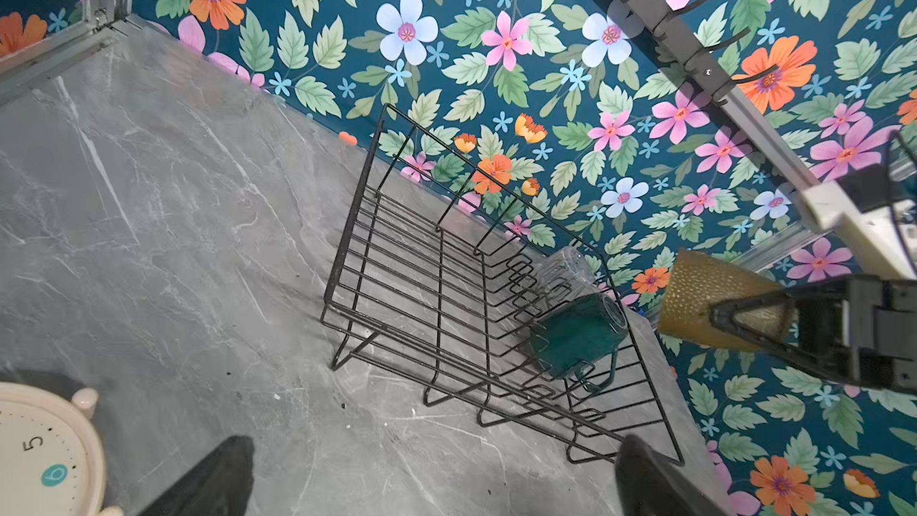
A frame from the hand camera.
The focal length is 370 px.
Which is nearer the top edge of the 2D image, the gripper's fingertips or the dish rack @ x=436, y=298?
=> The dish rack @ x=436, y=298
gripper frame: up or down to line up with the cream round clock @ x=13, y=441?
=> Down
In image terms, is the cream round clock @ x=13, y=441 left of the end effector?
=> Yes
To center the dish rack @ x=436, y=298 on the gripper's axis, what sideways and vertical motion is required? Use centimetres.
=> 0.6 cm right, 20.2 cm down
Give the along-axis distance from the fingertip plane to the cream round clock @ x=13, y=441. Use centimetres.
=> ~7.8 cm
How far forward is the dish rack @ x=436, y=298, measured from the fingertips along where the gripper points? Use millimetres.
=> ~366 mm
